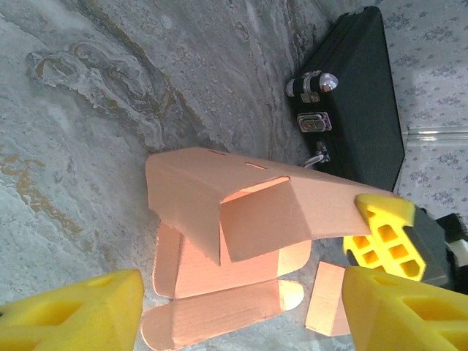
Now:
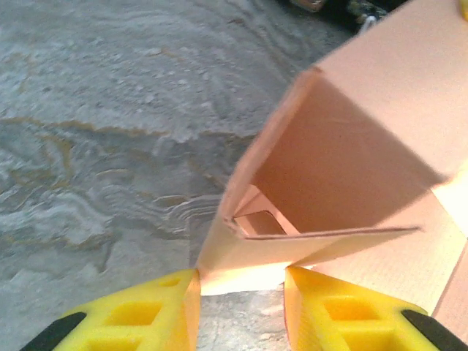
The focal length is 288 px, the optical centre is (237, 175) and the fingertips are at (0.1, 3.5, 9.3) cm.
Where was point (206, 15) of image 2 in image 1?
[259, 92]
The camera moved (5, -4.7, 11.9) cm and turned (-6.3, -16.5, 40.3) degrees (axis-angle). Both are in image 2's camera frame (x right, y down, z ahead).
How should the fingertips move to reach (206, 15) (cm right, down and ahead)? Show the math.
In image 1: (259, 92)
Lens distortion: small
Without the rotation = (259, 92) rotated by (6.3, 16.5, -40.3) degrees = (265, 32)
Parallax in x = 265 - 206 = 59 px
Pixels from centre = 265 - 237 = 28 px
Depth = (focal length × move right - pixels from centre × move ahead) / parallax = (288 × 5 - 28 × 11.9) / 59 = (1440 - 333.2) / 59 = 1106.8 / 59 = 18.8 cm
Right of the camera ≈ -2.0 cm
Down from the camera ≈ -10.6 cm
From the fingertips = (right, down, depth) - fingertips = (-2.0, -10.6, 18.8) - (0.1, 3.5, 9.3) = (-2.1, -14.1, 9.5) cm
Between the fingers? no
